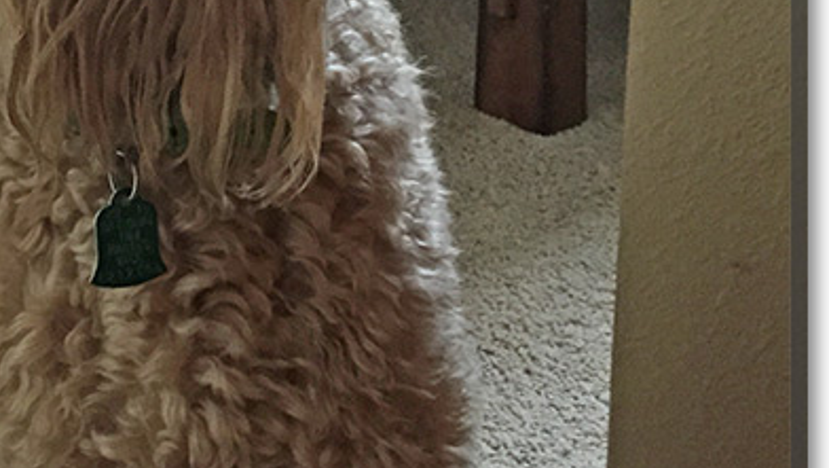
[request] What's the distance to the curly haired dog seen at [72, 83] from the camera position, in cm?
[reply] ~88.4 cm
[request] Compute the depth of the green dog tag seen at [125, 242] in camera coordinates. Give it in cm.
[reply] ~91.5 cm
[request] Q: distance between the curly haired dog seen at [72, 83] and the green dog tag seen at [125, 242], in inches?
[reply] ~3.0 in
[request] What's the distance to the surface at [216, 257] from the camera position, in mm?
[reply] ~925 mm
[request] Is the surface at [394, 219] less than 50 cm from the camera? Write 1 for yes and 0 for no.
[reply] 0
